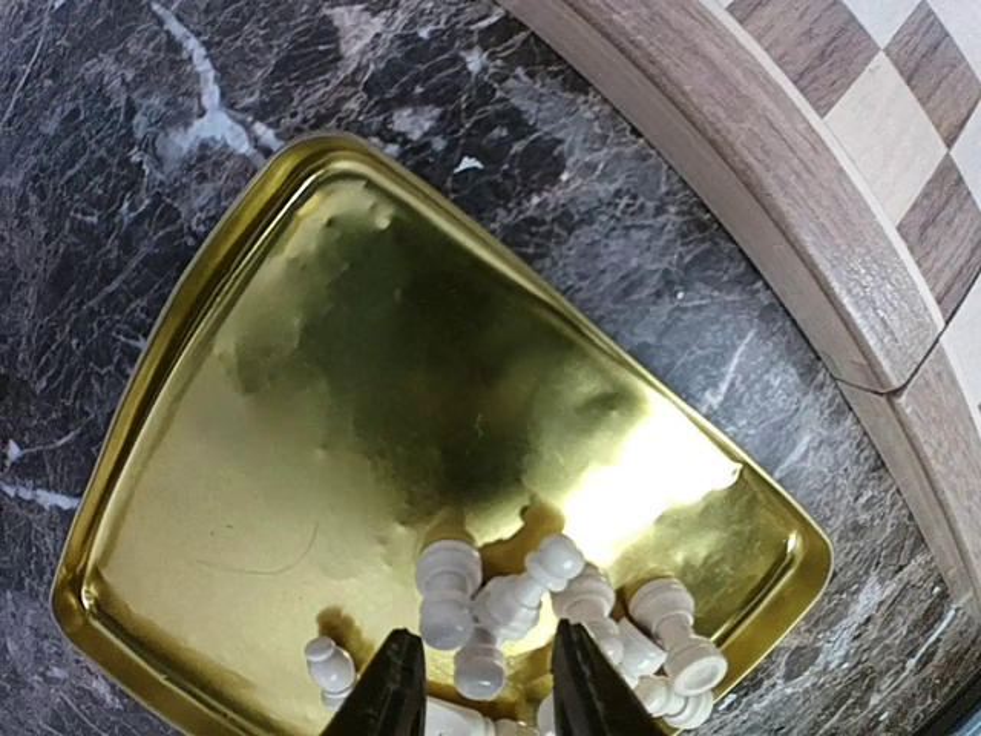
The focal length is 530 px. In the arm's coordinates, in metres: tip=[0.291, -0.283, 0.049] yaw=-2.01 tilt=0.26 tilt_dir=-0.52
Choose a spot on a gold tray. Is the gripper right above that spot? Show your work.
Gold tray: at (362, 387)
Going straight down, the gripper lands at: (487, 592)
Gap right in the image ≈ -0.026 m
Gap up in the image ≈ 0.046 m
Image right, in the arm's axes = (cos(yaw), sin(yaw)) = (cos(-2.01), sin(-2.01)) = (-0.425, -0.905)
Image up, in the arm's axes = (-sin(yaw), cos(yaw)) = (0.905, -0.425)
Move = gap right × image right + gap up × image up = -0.026 × (-0.425, -0.905) + 0.046 × (0.905, -0.425) = (0.053, 0.004) m
Goal = tip + move = (0.291, -0.283) + (0.053, 0.004) = (0.344, -0.279) m
Distance to move = √(0.053² + 0.004²) = 0.053 m
Lined up (within 0.02 m)? 0.053 ≥ 0.02, so no
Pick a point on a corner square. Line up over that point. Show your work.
Corner square: at (816, 39)
Going straight down, the gripper lands at: (487, 592)
Gap right in the image ≈ 0.072 m
Gap up in the image ≈ 0.122 m
Image right, in the arm's axes = (cos(yaw), sin(yaw)) = (cos(-2.01), sin(-2.01)) = (-0.425, -0.905)
Image up, in the arm's axes = (-sin(yaw), cos(yaw)) = (0.905, -0.425)
Move = gap right × image right + gap up × image up = 0.072 × (-0.425, -0.905) + 0.122 × (0.905, -0.425) = (0.080, -0.117) m
Goal = tip + move = (0.291, -0.283) + (0.080, -0.117) = (0.371, -0.400) m
Distance to move = √(0.080² + (-0.117)²) = 0.142 m
Lined up to begin with (within 0.02 m)? 0.142 ≥ 0.02, so no
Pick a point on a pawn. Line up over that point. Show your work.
Pawn: at (662, 606)
Going straight down, the gripper lands at: (487, 592)
Gap right in the image ≈ 0.045 m
Gap up in the image ≈ -0.011 m
Image right, in the arm's axes = (cos(yaw), sin(yaw)) = (cos(-2.01), sin(-2.01)) = (-0.425, -0.905)
Image up, in the arm's axes = (-sin(yaw), cos(yaw)) = (0.905, -0.425)
Move = gap right × image right + gap up × image up = 0.045 × (-0.425, -0.905) + (-0.011) × (0.905, -0.425) = (-0.029, -0.036) m
Goal = tip + move = (0.291, -0.283) + (-0.029, -0.036) = (0.262, -0.319) m
Distance to move = √((-0.029)² + (-0.036)²) = 0.046 m
Lined up to begin with (within 0.02 m)? 0.046 ≥ 0.02, so no
